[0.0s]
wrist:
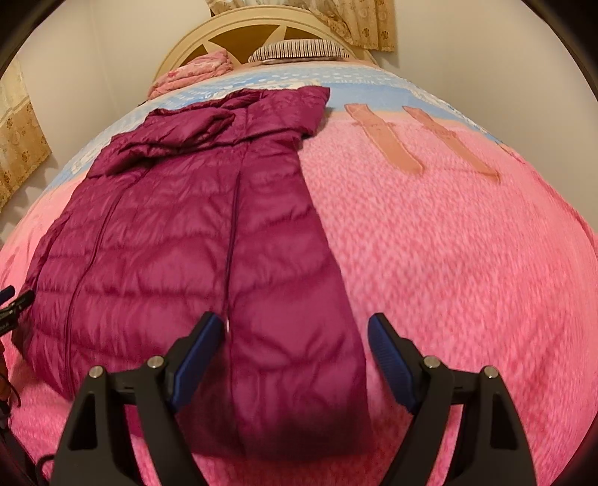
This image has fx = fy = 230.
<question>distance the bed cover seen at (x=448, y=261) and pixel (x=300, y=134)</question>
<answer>Approximately 19.0 cm.</answer>
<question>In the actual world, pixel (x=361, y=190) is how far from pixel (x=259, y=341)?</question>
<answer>It's about 12.7 cm.</answer>
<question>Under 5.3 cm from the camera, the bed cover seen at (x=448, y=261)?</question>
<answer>nope</answer>
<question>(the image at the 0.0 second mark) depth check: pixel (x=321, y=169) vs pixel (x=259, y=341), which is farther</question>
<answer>I'd go with pixel (x=321, y=169).</answer>
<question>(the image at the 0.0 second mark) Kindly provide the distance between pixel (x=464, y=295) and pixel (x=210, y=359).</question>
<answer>They're about 14.1 cm apart.</answer>
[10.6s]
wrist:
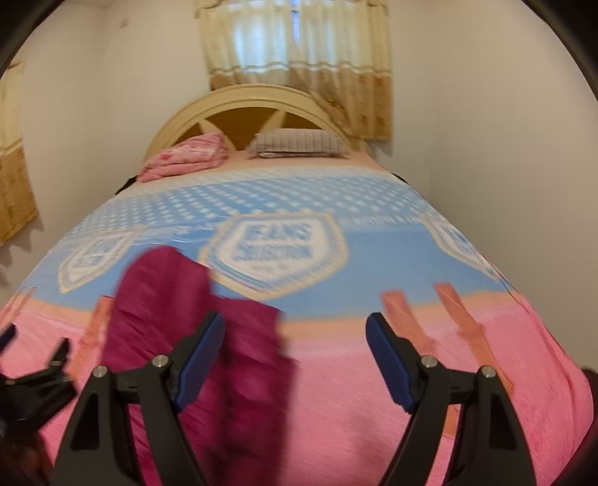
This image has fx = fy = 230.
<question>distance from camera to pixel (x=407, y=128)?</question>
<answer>I'd say 147.6 cm.</answer>
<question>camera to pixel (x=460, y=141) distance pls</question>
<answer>The depth is 115.0 cm.</answer>
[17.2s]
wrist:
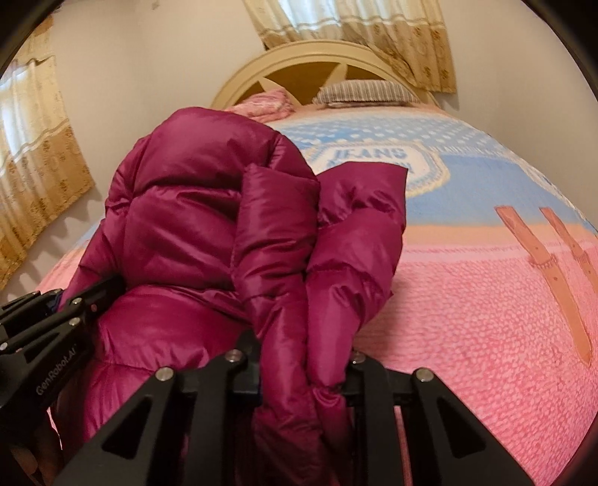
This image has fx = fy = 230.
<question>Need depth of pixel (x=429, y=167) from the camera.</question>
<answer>About 36.6 cm from the camera.</answer>
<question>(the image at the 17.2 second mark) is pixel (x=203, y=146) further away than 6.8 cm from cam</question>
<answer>yep</answer>
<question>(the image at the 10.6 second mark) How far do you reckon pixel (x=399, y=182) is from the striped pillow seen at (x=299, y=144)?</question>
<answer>Roughly 64.5 cm in a straight line.</answer>
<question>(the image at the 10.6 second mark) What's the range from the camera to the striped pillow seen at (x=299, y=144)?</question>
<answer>It's 128.6 cm away.</answer>
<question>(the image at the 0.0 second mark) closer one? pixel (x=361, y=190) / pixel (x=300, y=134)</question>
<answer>Looks like pixel (x=361, y=190).</answer>
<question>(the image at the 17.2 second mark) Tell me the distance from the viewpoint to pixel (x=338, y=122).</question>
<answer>78.2 cm or so.</answer>
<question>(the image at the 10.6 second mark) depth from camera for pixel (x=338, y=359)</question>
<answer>29.1 cm or so.</answer>
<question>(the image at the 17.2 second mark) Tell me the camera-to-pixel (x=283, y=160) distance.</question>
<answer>Looks like 13.5 cm.</answer>
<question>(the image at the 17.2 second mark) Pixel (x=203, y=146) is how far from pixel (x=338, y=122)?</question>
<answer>Just about 83.4 cm.</answer>
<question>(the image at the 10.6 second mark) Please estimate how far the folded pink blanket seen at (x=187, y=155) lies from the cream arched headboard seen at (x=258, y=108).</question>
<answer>63.4 cm or so.</answer>
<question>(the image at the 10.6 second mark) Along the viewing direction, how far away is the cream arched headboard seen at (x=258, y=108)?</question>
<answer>Its depth is about 139.9 cm.</answer>
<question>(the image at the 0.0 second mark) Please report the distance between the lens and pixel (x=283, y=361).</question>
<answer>Pixel (x=283, y=361) sits about 9.3 cm away.</answer>
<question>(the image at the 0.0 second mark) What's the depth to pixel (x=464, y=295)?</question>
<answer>Depth: 10.6 cm.</answer>
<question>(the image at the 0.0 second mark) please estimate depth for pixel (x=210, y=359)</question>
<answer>It's 8.9 cm away.</answer>
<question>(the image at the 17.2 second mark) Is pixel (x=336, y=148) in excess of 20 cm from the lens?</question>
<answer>yep</answer>
